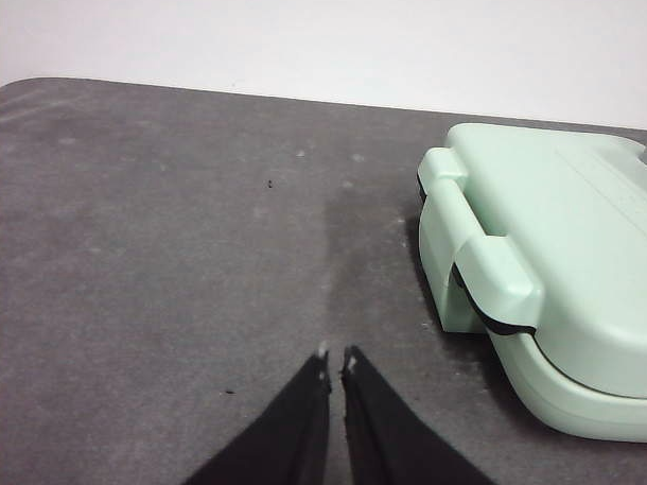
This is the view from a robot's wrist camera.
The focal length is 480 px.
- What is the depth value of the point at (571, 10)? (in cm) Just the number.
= 64.7
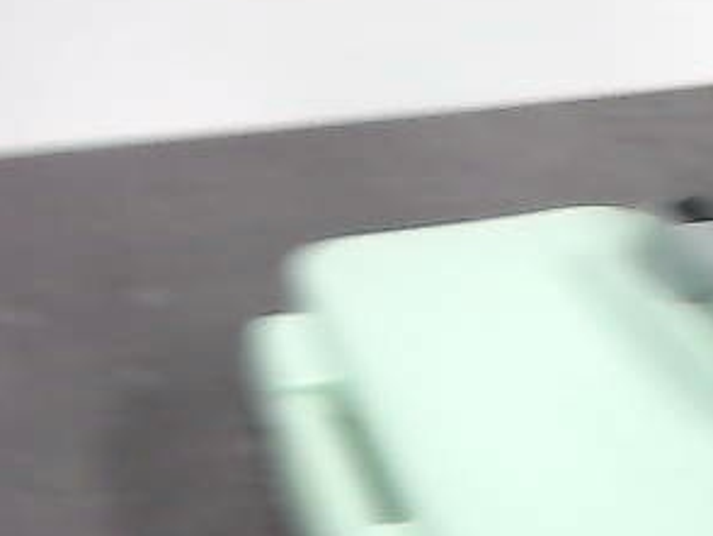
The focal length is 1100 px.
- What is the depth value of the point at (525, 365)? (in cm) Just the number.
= 38.9
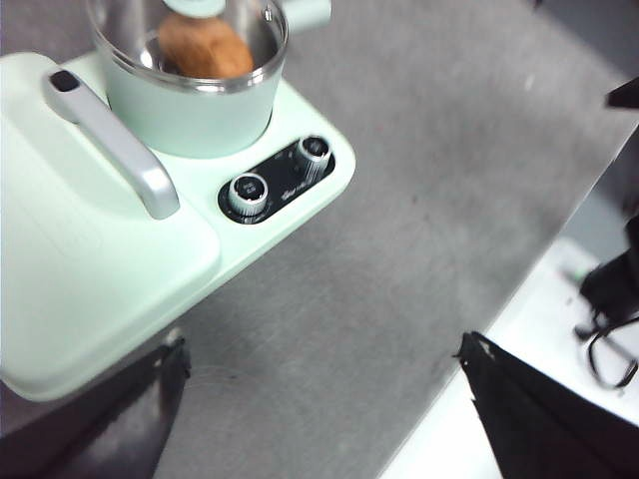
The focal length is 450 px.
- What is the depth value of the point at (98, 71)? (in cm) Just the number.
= 42.9
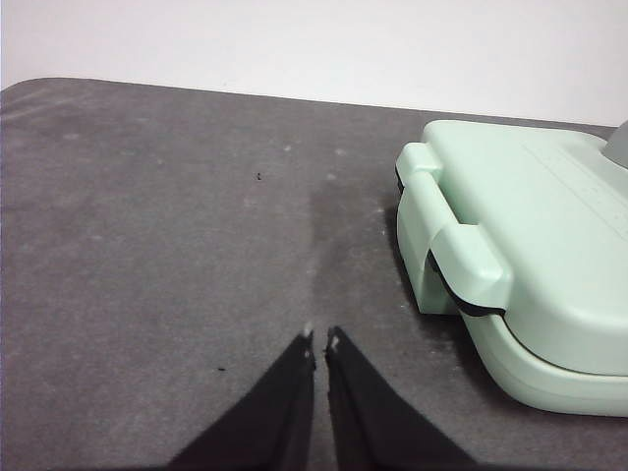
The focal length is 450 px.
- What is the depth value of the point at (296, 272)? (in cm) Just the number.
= 33.4
